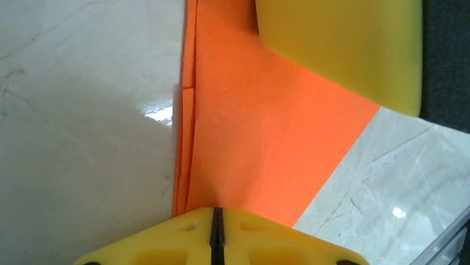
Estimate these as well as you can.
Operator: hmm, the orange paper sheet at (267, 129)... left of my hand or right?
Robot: right
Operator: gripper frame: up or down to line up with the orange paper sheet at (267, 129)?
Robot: up
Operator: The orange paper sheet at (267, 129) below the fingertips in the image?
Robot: no
